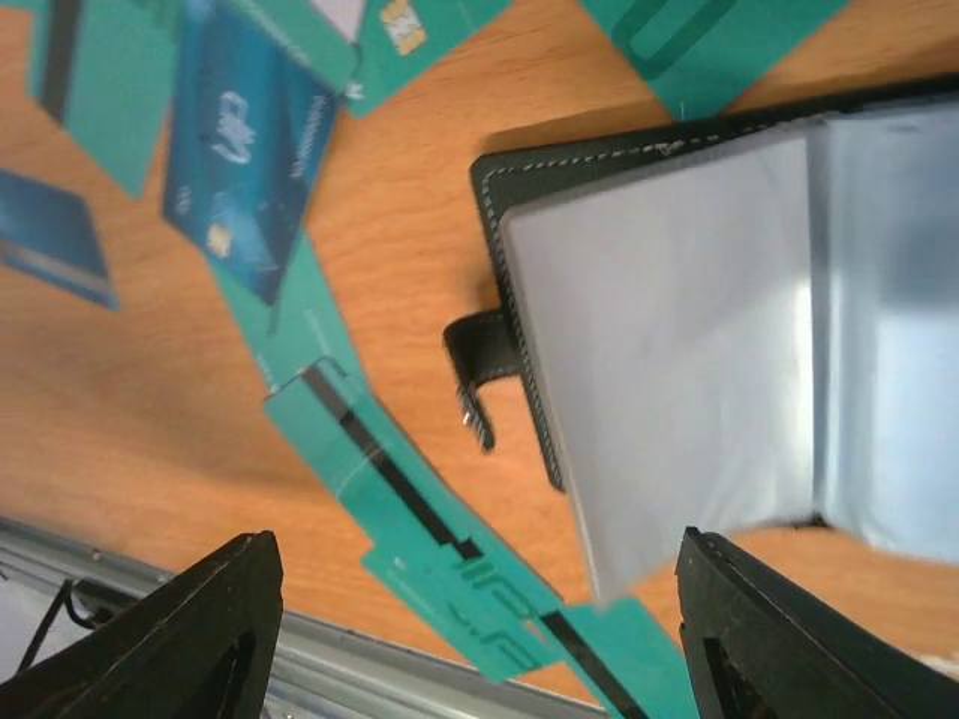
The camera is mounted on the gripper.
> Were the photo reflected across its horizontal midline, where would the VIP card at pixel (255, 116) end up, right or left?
left
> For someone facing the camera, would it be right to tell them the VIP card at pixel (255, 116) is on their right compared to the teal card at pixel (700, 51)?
yes
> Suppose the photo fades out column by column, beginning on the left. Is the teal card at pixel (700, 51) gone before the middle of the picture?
no
